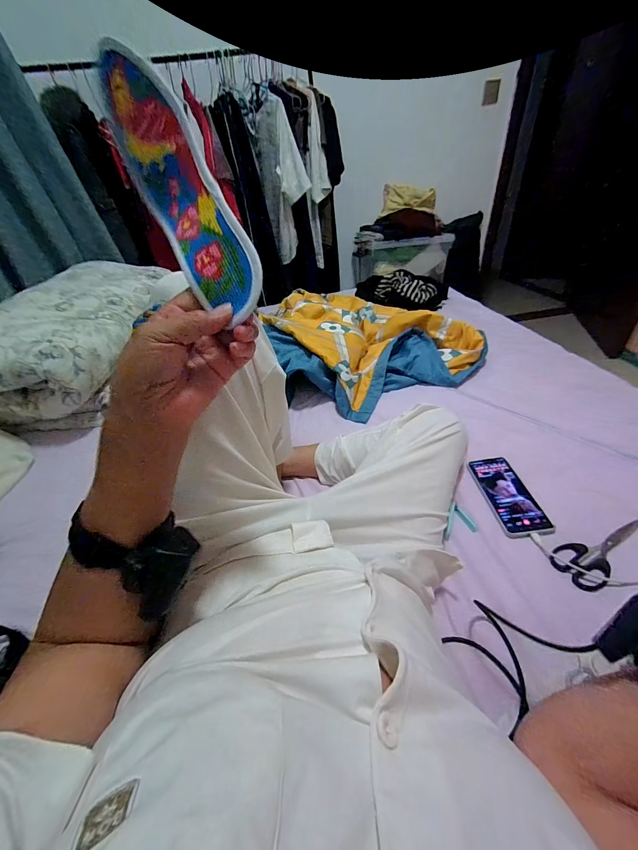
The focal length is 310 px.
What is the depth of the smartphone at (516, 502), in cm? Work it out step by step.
Edges: (479, 460), (533, 534)
Real size across the view: about 16.6 cm
Size in pixels = sqrt((533 - 479)^2 + (534 - 460)^2) = 92 px
Depth = focal length * real size / size in pixels = 310 * 16.6 / 92 = 55.9 cm
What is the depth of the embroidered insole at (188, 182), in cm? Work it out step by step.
Edges: (104, 38), (247, 318)
Real size across the view: about 24.2 cm
Size in pixels = sqrt((247 - 104)^2 + (318 - 38)^2) = 314 px
Depth = focal length * real size / size in pixels = 310 * 24.2 / 314 = 23.9 cm
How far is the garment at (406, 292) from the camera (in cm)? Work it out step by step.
Edges: (358, 283), (446, 299)
Real size across the view: about 37.9 cm
Size in pixels = sqrt((446 - 358)^2 + (299 - 283)^2) = 89 px
Depth = focal length * real size / size in pixels = 310 * 37.9 / 89 = 132.0 cm
